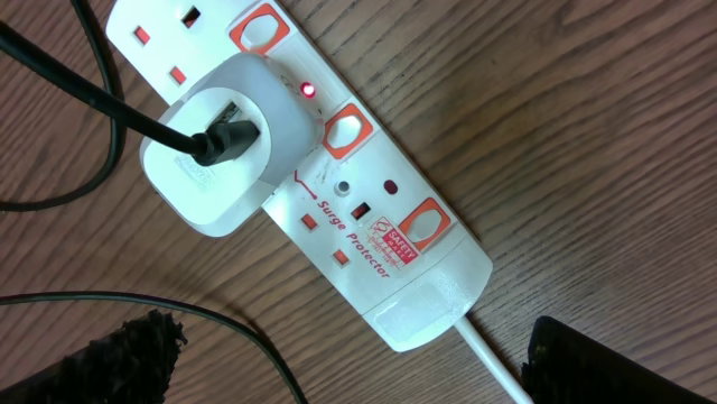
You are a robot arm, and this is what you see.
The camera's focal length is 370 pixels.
Horizontal and vertical move so the jaws point at the small red light at 307,88 in inches? Count right and down as positive.
-0.8, -2.0

Is the small red light at 307,88 beyond where the jaws end up after a 8 in advance along their pointing direction? Write 1 for yes and 0 for no.
0

